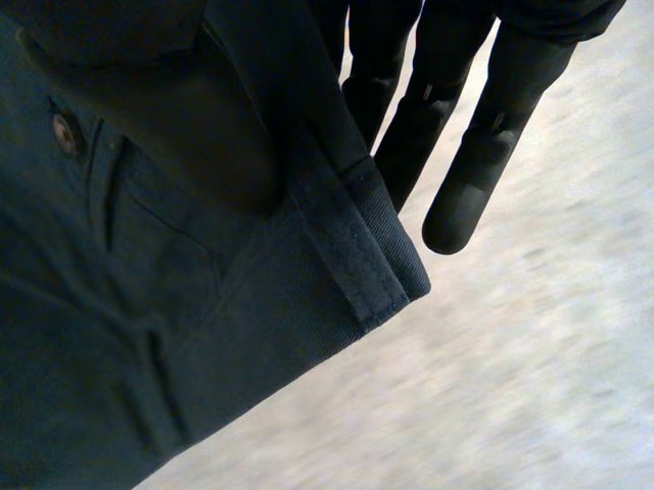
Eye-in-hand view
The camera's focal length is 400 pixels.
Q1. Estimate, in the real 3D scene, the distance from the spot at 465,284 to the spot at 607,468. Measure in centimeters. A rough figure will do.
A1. Around 36 cm

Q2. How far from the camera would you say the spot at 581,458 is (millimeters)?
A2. Around 613 mm

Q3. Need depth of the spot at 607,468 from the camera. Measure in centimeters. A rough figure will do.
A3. Around 62 cm

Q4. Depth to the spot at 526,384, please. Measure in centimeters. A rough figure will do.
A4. Around 61 cm

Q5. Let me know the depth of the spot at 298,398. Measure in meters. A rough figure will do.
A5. Around 0.54 m

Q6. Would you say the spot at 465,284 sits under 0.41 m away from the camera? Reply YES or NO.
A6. NO

